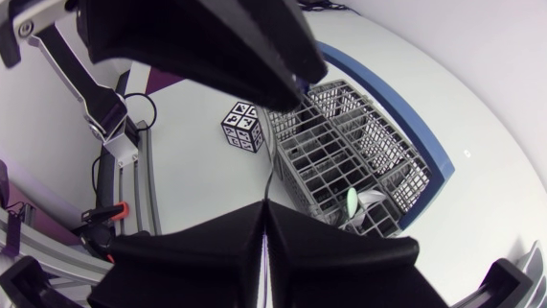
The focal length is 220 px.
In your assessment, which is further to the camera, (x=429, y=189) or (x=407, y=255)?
(x=429, y=189)

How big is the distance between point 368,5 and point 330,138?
82.1 centimetres

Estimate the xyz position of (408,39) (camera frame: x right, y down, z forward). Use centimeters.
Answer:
(50.7, -41.9, 61.5)

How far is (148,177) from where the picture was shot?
1.193 feet

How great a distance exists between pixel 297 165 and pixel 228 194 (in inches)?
6.36

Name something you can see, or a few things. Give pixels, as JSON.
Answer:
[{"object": "thin utensil", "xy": [269, 179]}, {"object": "basket", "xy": [373, 141]}]

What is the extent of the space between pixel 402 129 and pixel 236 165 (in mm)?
301

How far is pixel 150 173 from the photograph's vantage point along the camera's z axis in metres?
0.38

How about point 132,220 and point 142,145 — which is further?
point 142,145

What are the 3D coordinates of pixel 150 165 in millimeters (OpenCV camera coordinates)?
(-253, 25, 400)

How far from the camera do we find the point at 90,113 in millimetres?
284

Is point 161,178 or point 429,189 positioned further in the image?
point 161,178

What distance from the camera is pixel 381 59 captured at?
21.58 inches

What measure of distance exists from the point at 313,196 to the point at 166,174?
0.31 meters

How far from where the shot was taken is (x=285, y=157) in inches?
9.50

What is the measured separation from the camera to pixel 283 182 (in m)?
0.34

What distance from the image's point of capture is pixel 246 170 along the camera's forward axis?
38.1cm

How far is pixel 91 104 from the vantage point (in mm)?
282
